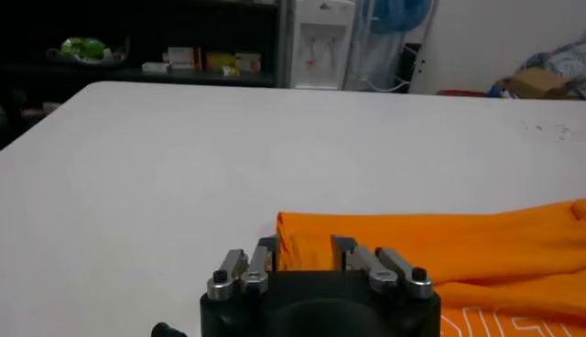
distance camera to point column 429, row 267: 27.5 centimeters
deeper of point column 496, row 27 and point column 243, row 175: Point column 496, row 27
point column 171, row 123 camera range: 47.1 centimeters
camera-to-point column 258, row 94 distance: 59.4 centimeters
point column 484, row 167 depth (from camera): 43.7 centimeters
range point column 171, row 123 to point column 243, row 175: 17.9 centimeters
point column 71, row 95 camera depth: 180.5 centimeters
